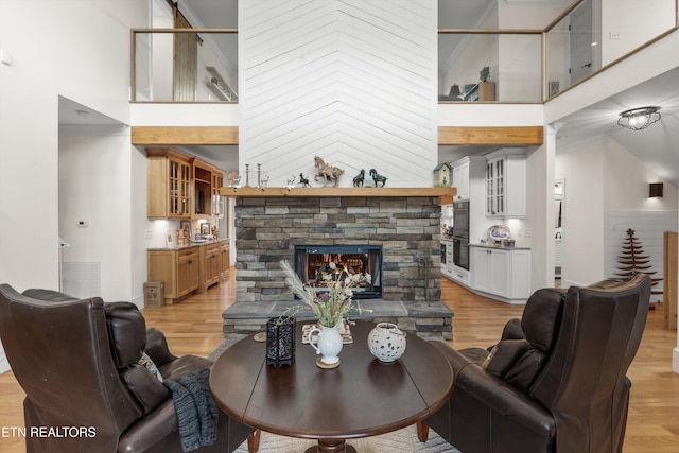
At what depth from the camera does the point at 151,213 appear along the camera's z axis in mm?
4992

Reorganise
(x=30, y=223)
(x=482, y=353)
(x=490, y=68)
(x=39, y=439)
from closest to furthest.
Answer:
(x=39, y=439)
(x=482, y=353)
(x=30, y=223)
(x=490, y=68)

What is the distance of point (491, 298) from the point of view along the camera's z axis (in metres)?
5.34

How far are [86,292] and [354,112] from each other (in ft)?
14.7

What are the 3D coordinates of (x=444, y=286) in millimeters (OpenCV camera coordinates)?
(2029, 1174, 6348)

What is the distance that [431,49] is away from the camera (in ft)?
13.5

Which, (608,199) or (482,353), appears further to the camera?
(608,199)

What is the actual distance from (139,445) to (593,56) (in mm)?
5312

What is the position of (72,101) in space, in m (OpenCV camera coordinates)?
(-2.99, -1.40, 3.66)

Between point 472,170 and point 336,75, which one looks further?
point 472,170

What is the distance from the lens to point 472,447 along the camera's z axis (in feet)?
5.25

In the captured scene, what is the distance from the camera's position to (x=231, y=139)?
15.1 ft

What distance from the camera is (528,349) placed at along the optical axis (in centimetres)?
155

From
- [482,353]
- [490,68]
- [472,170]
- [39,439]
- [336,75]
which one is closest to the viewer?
[39,439]

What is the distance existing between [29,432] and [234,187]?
2.82 m

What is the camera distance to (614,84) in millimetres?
3373

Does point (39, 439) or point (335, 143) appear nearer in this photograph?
point (39, 439)

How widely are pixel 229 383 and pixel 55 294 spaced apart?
0.90m

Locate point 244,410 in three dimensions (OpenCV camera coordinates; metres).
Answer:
(-0.37, 0.71, 1.27)

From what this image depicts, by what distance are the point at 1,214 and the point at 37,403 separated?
244cm

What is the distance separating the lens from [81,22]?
3803mm

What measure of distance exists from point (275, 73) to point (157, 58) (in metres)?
2.44

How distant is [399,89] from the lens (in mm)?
4094
